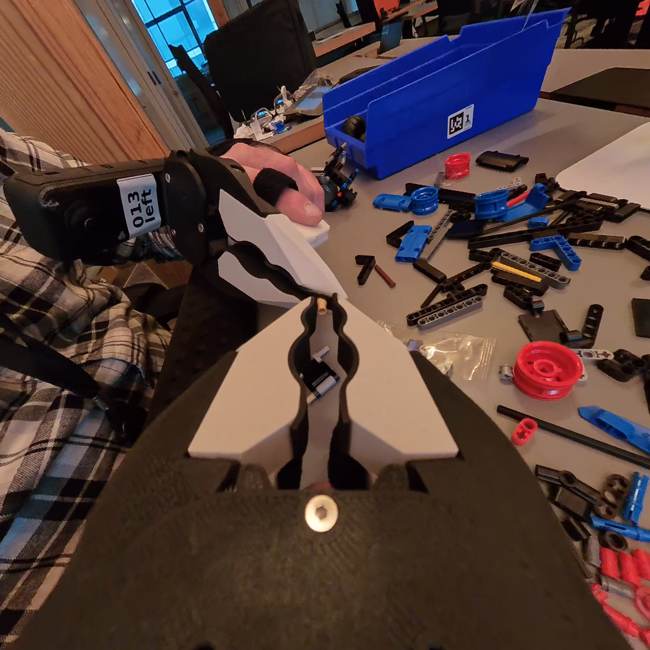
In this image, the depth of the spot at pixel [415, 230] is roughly 30.6 cm.
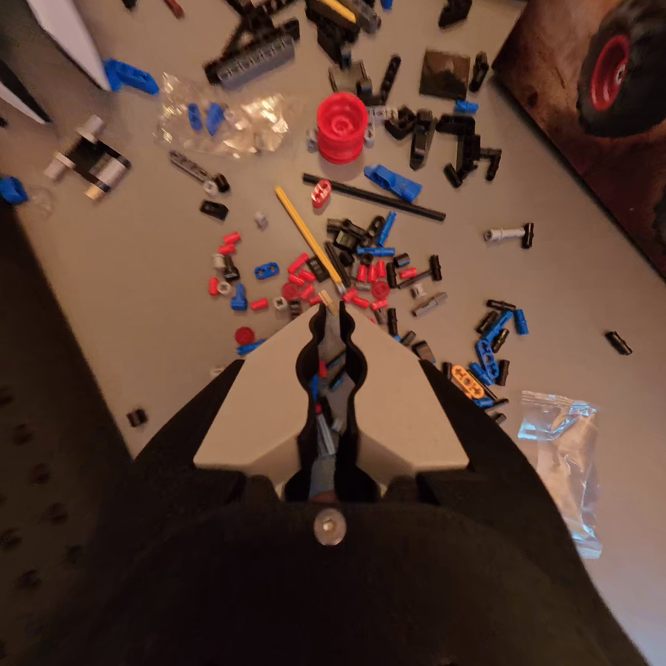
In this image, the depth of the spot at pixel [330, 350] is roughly 17.1 cm.
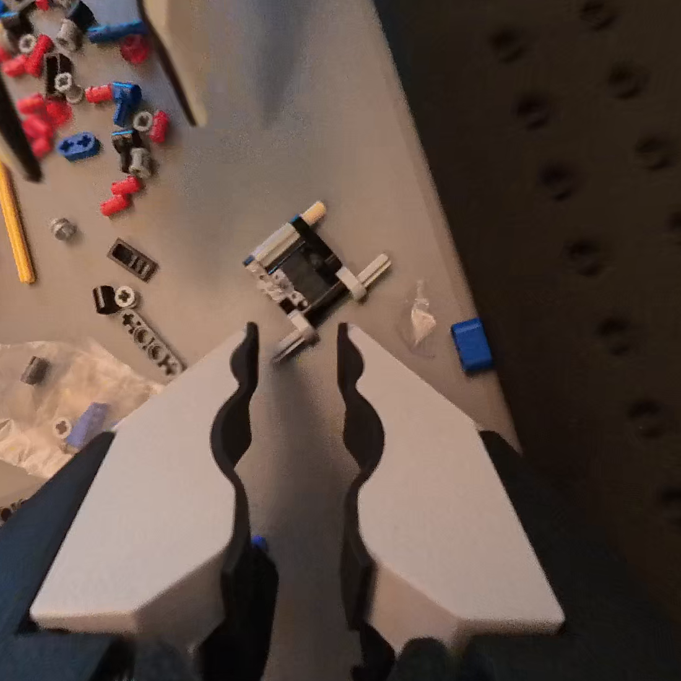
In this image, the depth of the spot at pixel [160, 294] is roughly 17.3 cm.
